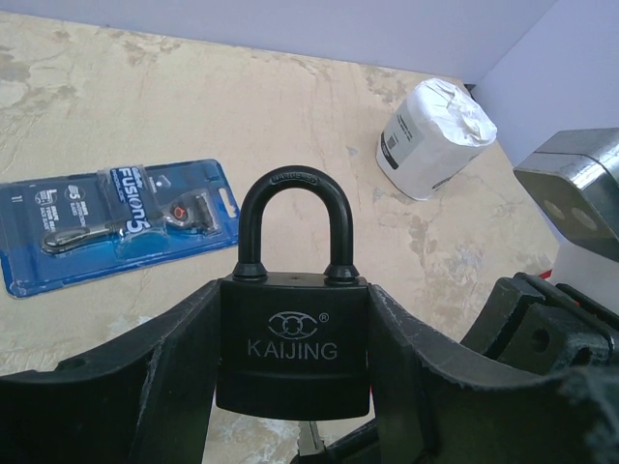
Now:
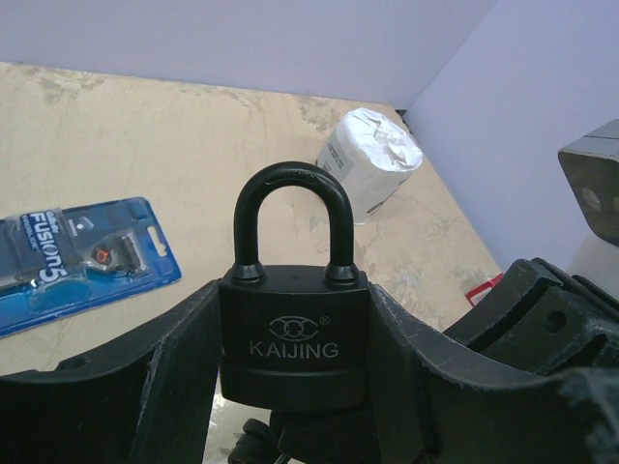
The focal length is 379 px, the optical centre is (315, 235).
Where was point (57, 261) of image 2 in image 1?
[141, 214]
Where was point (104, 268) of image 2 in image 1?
[181, 224]
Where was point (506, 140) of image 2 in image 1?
[587, 119]
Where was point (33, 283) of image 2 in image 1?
[121, 233]
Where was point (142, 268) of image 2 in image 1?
[214, 227]
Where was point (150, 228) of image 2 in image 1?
[221, 190]
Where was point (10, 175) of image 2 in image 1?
[99, 132]
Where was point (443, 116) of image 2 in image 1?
[516, 92]
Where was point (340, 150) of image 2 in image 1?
[411, 121]
